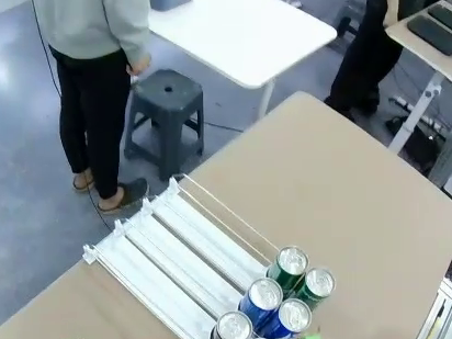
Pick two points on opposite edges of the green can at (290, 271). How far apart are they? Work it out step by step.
Actual size ~ 5.1 cm
Edge pixels: (275, 260), (301, 279)
Apparent size = sqrt((301 - 275)**2 + (279 - 260)**2) = 32 px
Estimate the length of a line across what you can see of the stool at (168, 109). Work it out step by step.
Actual size ~ 51.9 cm
Edge pixels: (159, 176), (174, 71)
Apparent size = sqrt((174 - 159)**2 + (176 - 71)**2) = 106 px
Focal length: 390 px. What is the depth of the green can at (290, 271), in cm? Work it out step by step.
Depth = focal length * actual size / apparent size = 390 * 5.1 / 32 = 62.2 cm
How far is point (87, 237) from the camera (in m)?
1.74
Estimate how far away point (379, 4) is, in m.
1.61
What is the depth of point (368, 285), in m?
0.75
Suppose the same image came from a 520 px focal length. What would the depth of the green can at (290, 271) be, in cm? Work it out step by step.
Depth = focal length * actual size / apparent size = 520 * 5.1 / 32 = 82.9 cm
